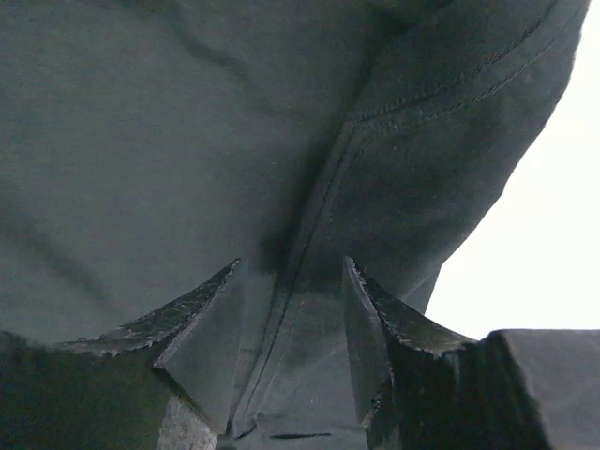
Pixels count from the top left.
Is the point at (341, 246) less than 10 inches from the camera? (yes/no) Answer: yes
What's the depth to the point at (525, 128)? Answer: I'd estimate 5.0 inches.
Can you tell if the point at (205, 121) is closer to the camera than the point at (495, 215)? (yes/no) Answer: yes
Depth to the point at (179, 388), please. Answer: Around 2.8 inches.
